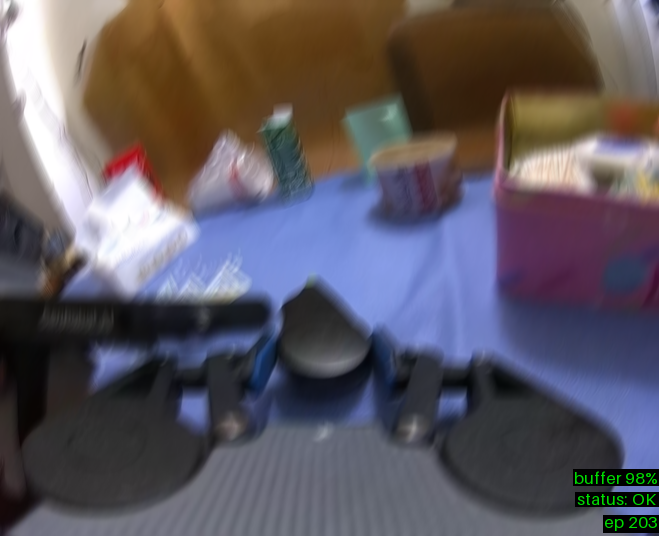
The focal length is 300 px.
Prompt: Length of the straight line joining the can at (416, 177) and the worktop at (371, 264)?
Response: 8.7 cm.

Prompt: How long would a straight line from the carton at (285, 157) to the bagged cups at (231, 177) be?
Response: 12.2 cm.

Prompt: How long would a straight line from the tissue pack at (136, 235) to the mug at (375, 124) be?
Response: 34.6 cm.

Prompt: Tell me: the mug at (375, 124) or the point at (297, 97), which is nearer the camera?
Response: The mug at (375, 124).

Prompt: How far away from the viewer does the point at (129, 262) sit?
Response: 33.9 cm.

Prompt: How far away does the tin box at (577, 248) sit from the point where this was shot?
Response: 11.3 cm.

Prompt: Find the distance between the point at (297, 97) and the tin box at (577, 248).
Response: 50.6 cm.

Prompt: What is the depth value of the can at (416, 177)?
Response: 24.8 cm.

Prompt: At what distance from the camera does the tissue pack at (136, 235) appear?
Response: 36.8 cm.

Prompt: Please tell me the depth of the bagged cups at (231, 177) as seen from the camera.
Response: 49.0 cm.

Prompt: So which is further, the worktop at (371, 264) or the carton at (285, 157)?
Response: The carton.

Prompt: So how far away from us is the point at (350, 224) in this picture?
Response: 30.4 cm.

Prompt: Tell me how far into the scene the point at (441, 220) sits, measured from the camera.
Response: 25.1 cm.

